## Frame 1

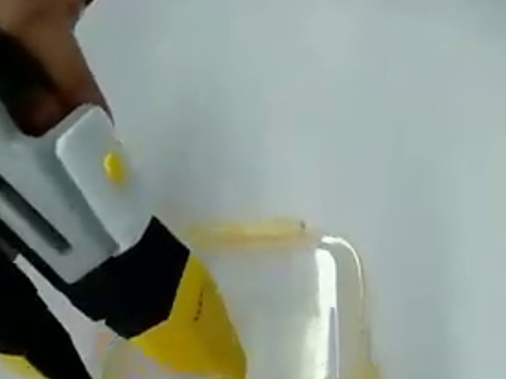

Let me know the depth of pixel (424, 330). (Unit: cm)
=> It's about 19.4 cm away.
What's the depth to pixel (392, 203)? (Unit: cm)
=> 23.9 cm.
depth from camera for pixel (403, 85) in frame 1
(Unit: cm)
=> Maybe 28.9 cm.
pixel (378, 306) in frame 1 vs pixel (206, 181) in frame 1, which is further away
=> Pixel (206, 181) in frame 1.
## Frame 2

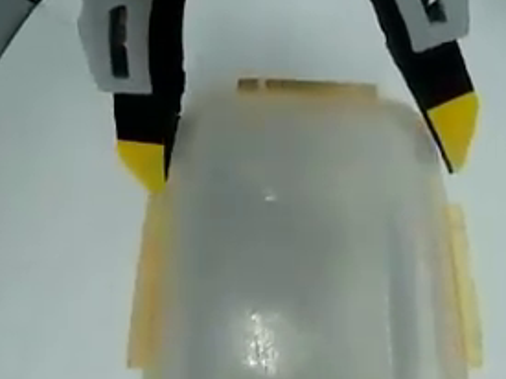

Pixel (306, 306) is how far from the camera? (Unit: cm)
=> The depth is 11.7 cm.
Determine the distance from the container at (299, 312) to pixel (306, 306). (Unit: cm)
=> They're about 0.3 cm apart.
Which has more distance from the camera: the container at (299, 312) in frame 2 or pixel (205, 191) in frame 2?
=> Pixel (205, 191) in frame 2 lies farther out.
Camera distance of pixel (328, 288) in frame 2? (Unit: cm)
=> Estimated at 11.9 cm.
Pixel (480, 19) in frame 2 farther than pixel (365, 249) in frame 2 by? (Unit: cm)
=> Around 20.3 cm, I think.
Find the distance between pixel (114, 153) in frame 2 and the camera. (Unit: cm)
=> Estimated at 24.7 cm.
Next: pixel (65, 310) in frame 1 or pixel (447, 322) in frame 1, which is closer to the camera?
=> Pixel (447, 322) in frame 1 is closer to the camera.
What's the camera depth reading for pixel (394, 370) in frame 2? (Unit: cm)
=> Pixel (394, 370) in frame 2 sits about 10.6 cm away.
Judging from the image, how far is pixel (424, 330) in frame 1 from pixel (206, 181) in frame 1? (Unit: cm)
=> That's roughly 17.8 cm.
